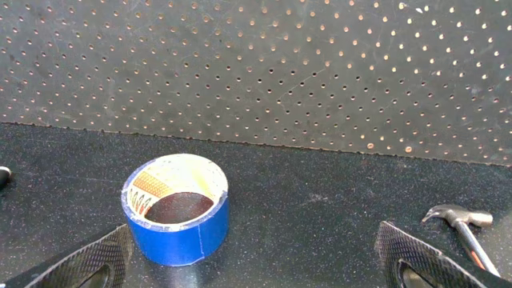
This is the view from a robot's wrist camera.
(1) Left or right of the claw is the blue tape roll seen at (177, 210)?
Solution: left
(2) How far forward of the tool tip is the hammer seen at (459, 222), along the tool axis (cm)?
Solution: 11.4 centimeters
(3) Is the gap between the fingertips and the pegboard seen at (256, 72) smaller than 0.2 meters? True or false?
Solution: false
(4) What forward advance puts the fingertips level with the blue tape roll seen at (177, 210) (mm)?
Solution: 115 millimeters
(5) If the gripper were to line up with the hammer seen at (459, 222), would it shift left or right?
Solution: right
